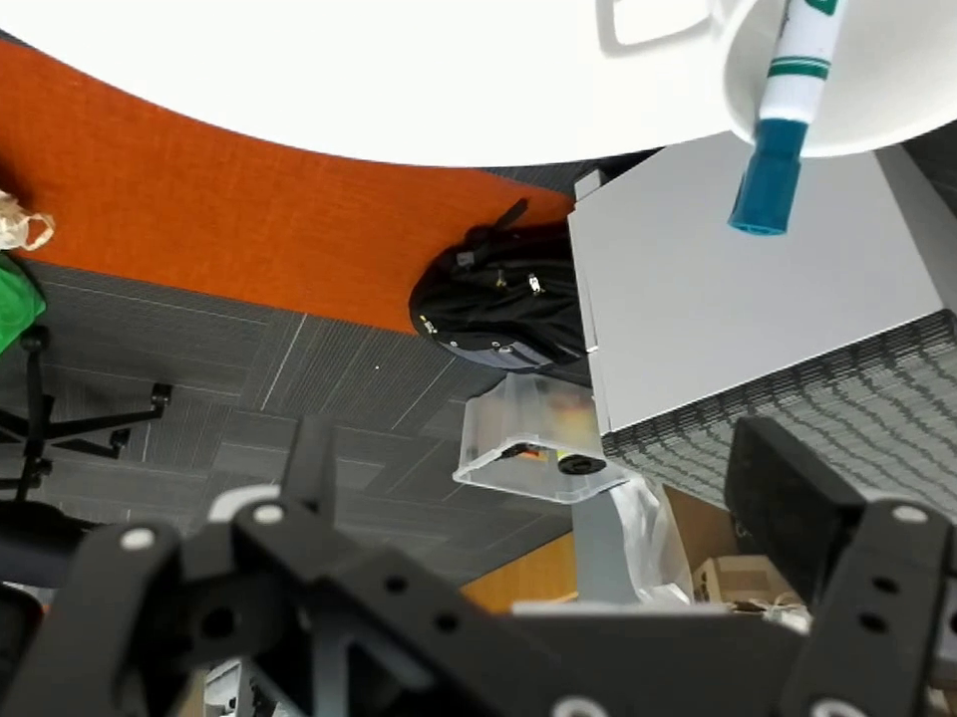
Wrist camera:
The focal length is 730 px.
The breadth of the teal cap is about 1.5 cm.
The estimated length of the teal cap is 3.6 cm.
The estimated depth of the teal cap from the camera is 22.8 cm.
